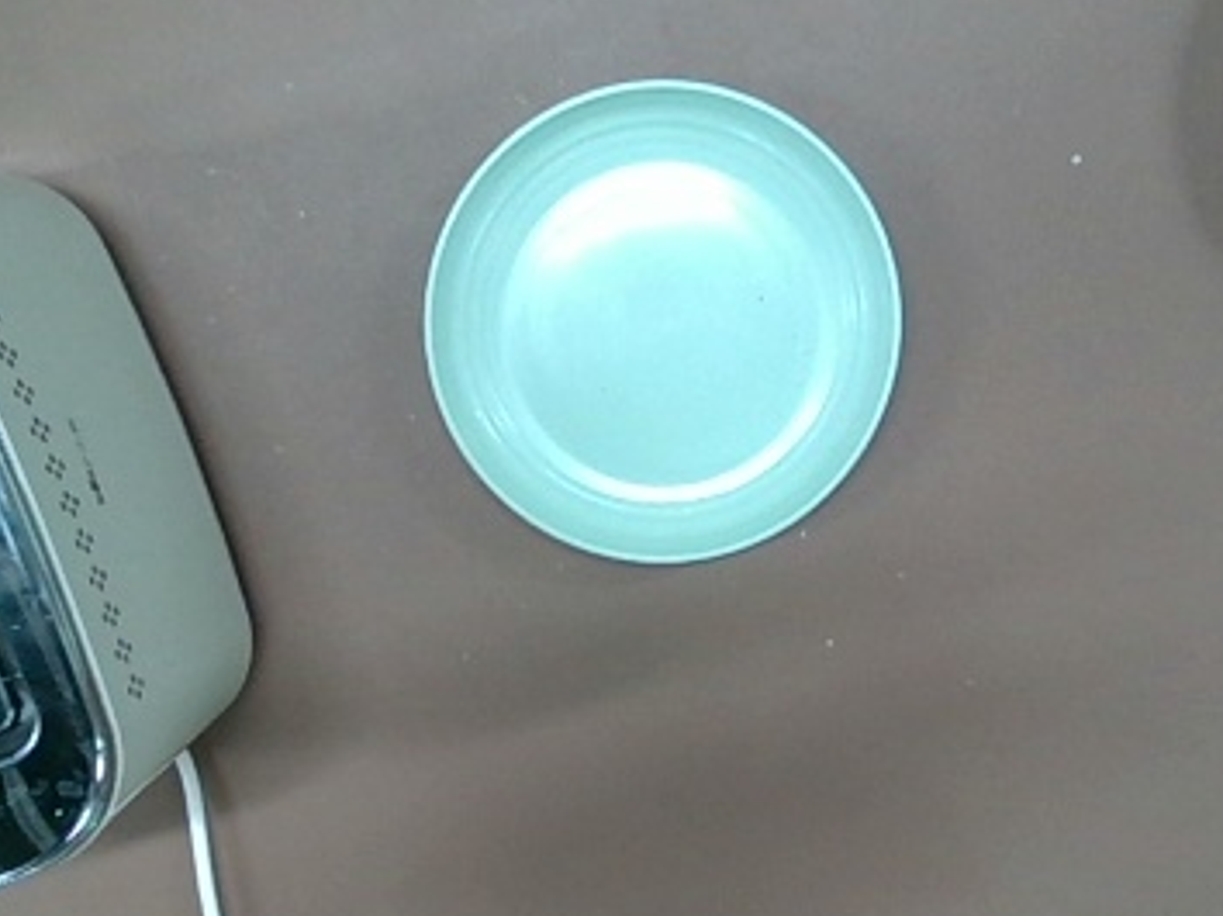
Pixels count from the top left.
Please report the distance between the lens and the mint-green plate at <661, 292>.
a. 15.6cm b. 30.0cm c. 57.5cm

c

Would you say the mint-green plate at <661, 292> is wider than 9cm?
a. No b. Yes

b

